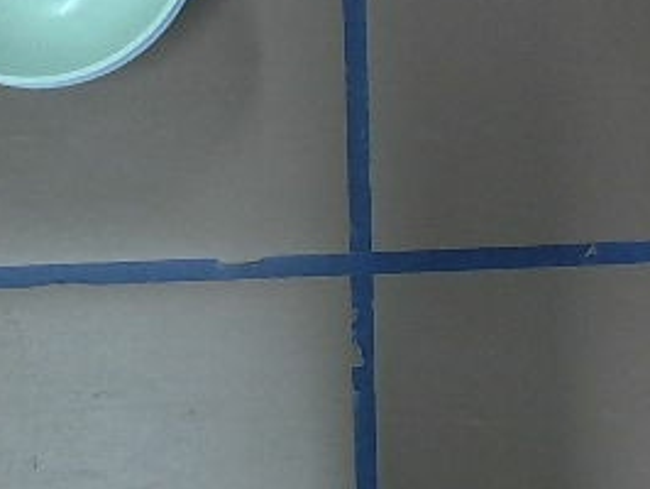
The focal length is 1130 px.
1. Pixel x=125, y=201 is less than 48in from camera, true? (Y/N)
Y
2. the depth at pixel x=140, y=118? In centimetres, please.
Roughly 50.6cm from the viewpoint.
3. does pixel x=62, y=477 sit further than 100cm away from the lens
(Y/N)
N
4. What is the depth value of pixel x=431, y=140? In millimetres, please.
Depth: 512mm.
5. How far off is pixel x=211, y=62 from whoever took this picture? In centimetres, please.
Roughly 50.7cm.
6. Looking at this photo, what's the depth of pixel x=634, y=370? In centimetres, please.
That's 51.8cm.
